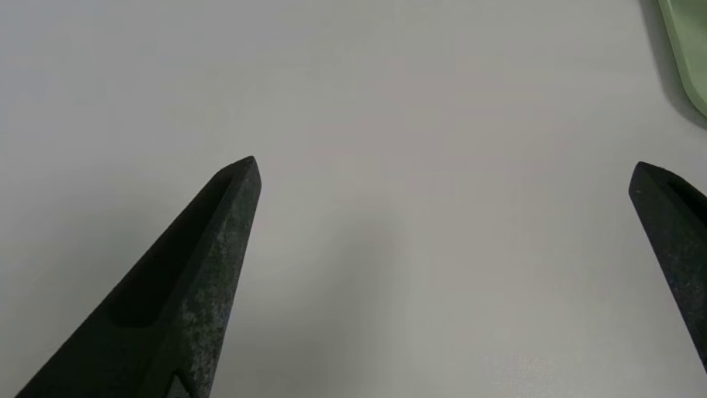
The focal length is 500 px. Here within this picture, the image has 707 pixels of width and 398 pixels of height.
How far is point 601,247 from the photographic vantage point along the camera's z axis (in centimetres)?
24.3

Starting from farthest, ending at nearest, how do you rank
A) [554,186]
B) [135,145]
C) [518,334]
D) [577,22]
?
[577,22] → [135,145] → [554,186] → [518,334]

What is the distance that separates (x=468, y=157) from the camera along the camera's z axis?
26.6 centimetres

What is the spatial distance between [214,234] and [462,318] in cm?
16.6

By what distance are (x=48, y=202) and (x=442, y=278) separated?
0.661ft

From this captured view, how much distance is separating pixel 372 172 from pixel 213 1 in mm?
154

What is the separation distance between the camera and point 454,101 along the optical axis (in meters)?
0.281

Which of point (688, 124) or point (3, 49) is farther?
point (3, 49)

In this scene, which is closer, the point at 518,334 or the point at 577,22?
the point at 518,334

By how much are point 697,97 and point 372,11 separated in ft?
0.647

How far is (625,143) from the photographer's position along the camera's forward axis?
265mm

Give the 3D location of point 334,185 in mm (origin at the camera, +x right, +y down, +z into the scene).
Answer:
(-9, -7, 264)

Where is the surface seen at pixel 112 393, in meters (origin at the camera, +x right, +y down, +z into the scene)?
(-0.031, 0.025, 0.068)

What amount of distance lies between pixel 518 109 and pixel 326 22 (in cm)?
12.8

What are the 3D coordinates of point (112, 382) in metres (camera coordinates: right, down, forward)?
(-0.032, 0.024, 0.070)

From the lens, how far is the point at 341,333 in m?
0.234

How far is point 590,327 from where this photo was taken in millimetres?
228

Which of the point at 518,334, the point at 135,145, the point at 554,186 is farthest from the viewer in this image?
the point at 135,145

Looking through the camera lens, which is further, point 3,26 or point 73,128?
point 3,26

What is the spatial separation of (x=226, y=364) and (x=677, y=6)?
1.110ft

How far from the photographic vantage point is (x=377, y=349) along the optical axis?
0.756 ft

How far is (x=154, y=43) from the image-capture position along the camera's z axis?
1.000 feet

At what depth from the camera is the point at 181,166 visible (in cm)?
27.2
